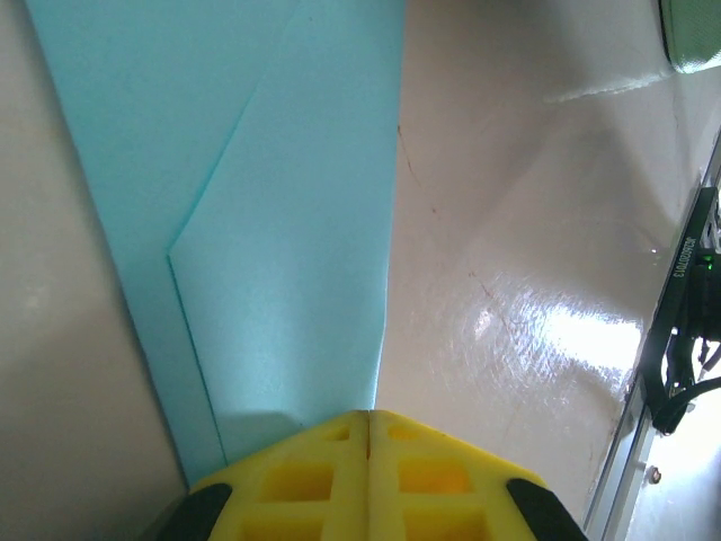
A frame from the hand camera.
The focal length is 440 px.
point (221, 283) camera depth ... 75 mm
point (314, 71) distance from lens ... 86 mm
range to point (143, 21) ... 64 mm
spatial distance point (143, 21) to point (386, 37) ... 54 mm
